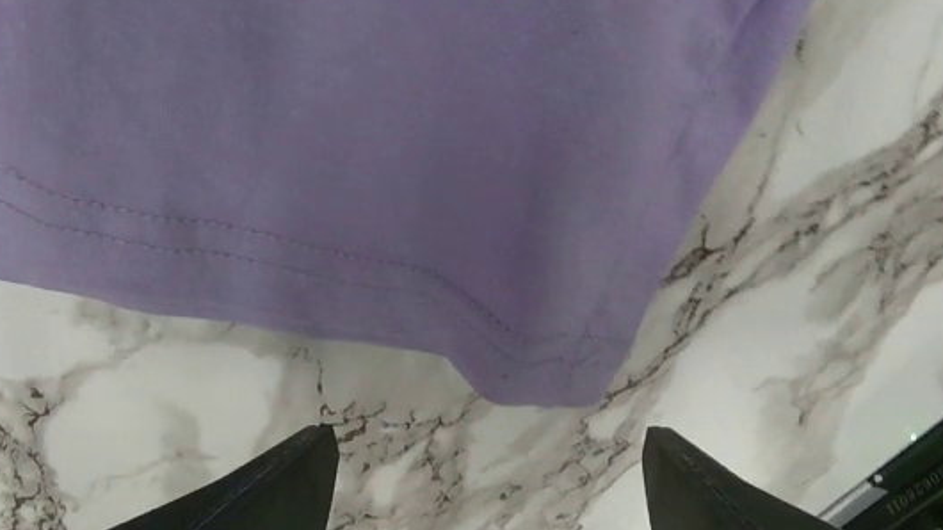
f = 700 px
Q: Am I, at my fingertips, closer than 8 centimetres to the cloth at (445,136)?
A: yes
